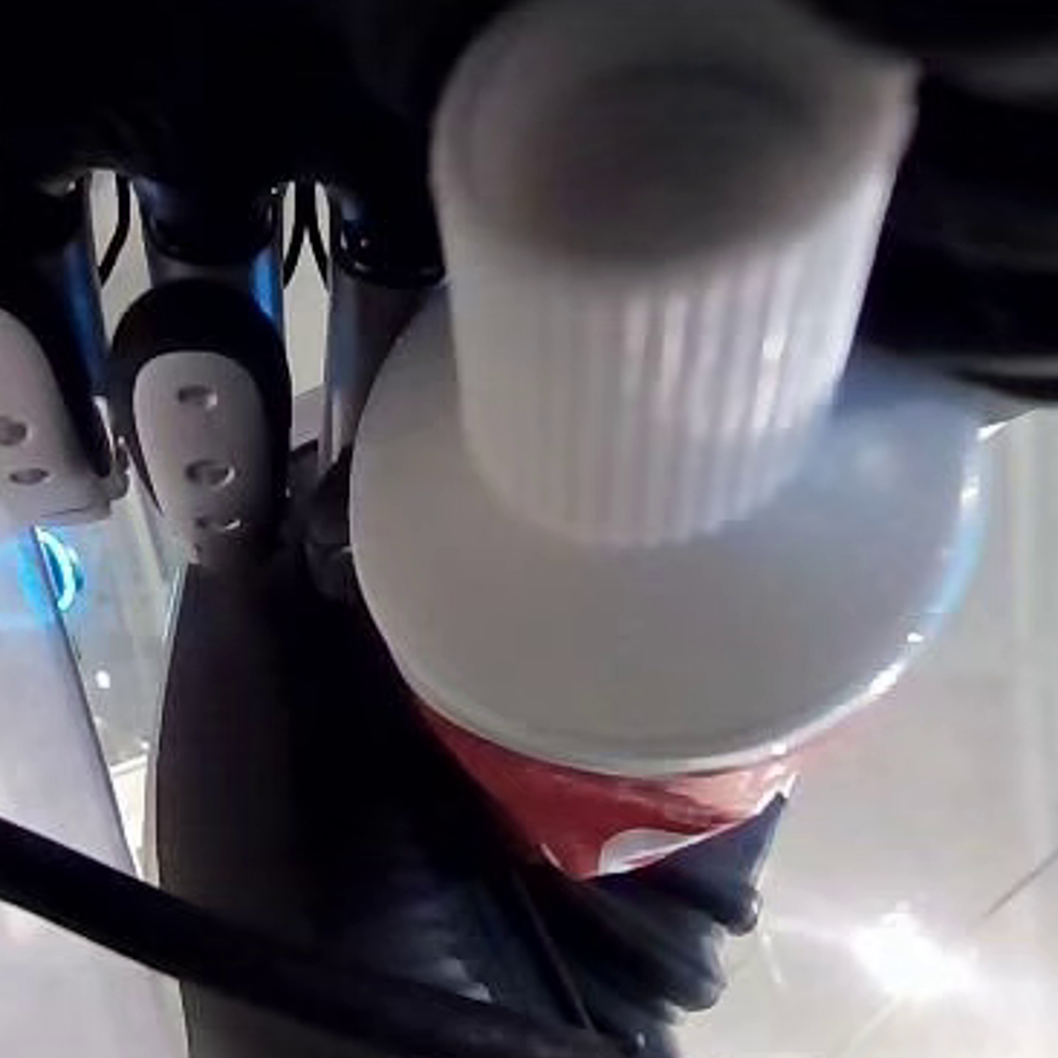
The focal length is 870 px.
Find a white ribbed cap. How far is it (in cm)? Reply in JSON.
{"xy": [666, 154], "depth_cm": 5.1}
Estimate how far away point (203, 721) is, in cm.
12.9
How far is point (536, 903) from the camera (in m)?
0.105
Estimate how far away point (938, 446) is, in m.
0.081
